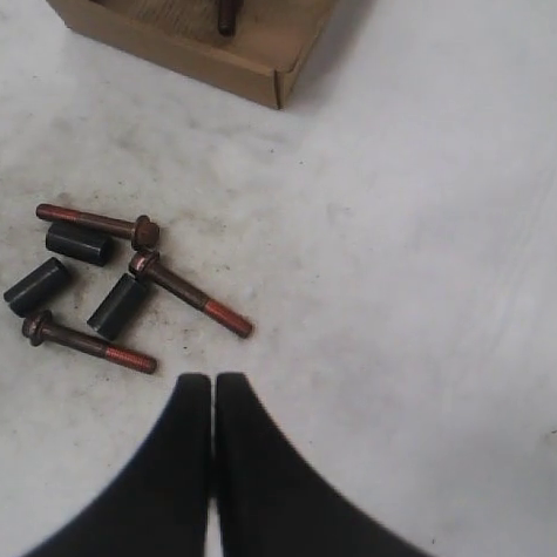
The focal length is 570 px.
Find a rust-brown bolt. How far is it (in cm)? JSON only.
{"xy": [144, 266], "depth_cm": 30.5}
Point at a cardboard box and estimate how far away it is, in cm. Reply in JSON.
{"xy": [136, 26], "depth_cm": 31.3}
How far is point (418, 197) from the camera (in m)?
0.310
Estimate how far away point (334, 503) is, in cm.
7.2
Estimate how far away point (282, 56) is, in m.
0.339
